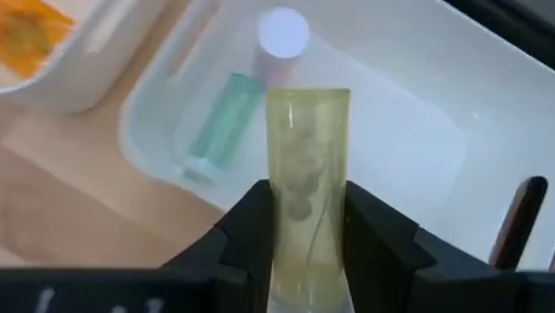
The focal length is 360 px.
The round cap at (283, 31) appears at a camera distance of 17 cm.
The offset in depth of the spot at (181, 9) relative to the spot at (512, 287) is 19 cm.
Seen from the camera, the small bottle at (223, 122) lies at a depth of 22 cm.
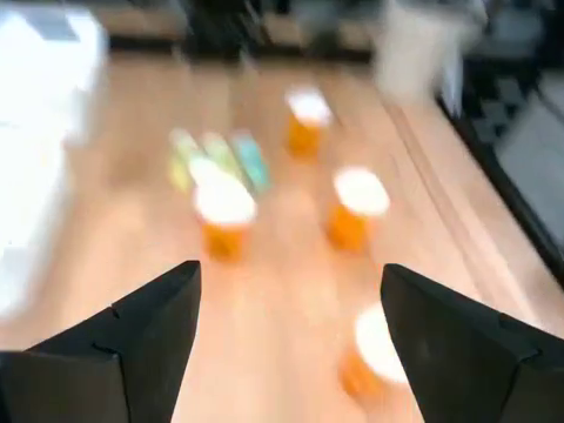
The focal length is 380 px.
The orange bottles at (225, 220) appear at a camera distance of 32 cm.
The offset in depth of the spot at (415, 222) relative to the spot at (283, 324) is 10 cm.
Seen from the camera, the spot at (514, 29) lies at a depth of 72 cm.
